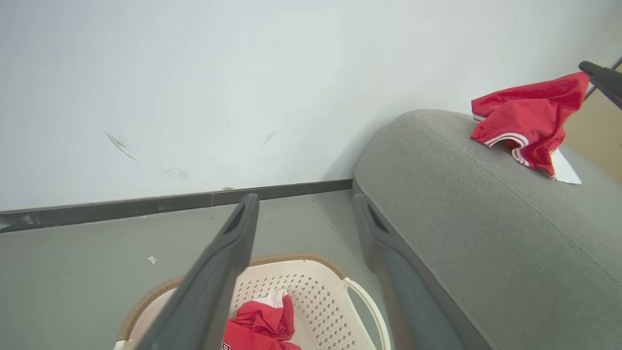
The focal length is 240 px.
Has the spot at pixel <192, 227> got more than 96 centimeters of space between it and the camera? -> no
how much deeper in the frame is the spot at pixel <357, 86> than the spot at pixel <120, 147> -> The spot at pixel <357, 86> sits 13.3 centimeters further back.
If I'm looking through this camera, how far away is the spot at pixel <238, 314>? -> 38.4 centimeters, roughly.
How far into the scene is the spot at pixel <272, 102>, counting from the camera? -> 46.0 centimeters, roughly.
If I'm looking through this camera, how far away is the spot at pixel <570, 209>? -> Close to 36.0 centimeters.
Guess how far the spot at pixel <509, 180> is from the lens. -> Around 40.1 centimeters.
